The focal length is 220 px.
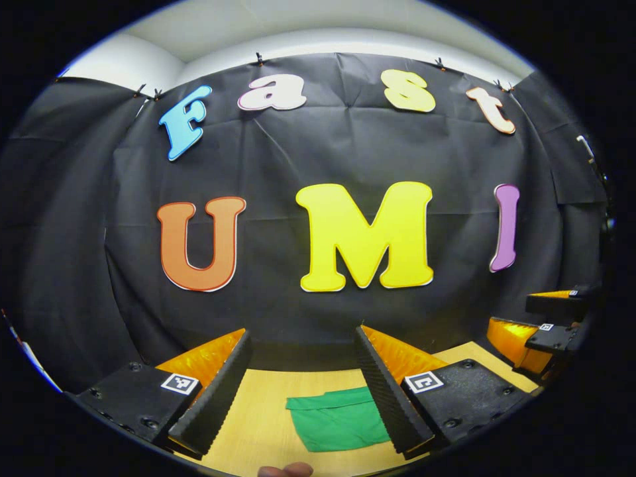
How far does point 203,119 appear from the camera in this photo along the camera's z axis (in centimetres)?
49.1

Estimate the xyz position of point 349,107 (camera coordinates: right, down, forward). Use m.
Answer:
(0.089, -0.400, 0.465)

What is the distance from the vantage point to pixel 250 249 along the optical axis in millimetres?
470

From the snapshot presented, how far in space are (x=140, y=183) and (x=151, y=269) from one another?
32.2cm

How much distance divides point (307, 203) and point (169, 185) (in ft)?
1.367

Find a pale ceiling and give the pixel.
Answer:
[309, 22]

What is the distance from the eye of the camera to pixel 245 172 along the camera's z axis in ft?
1.580

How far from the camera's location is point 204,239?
0.483 meters

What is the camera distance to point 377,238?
470mm

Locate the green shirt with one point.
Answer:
(337,421)

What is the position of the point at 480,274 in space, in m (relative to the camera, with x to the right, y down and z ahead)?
(0.485, 0.117, 0.485)

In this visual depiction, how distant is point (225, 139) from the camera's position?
486 millimetres

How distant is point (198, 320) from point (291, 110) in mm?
693

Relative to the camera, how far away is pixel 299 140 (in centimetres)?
46.9

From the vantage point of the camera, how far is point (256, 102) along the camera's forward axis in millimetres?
474

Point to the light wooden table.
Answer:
(260,424)

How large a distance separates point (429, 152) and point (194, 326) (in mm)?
828
